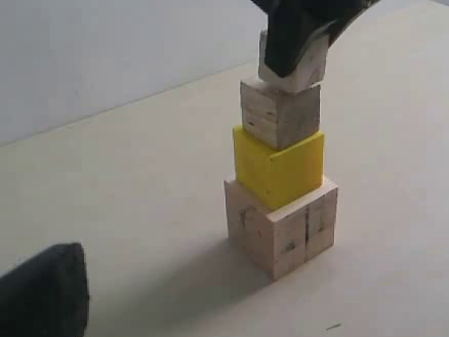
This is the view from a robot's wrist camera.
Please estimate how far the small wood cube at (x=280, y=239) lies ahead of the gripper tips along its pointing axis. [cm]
30.0 cm.
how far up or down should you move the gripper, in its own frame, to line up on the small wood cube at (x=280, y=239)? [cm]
Down: 16.5 cm.
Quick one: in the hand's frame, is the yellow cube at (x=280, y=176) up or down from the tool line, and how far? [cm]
Down: 10.3 cm.
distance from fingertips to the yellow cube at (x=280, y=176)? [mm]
316 mm.
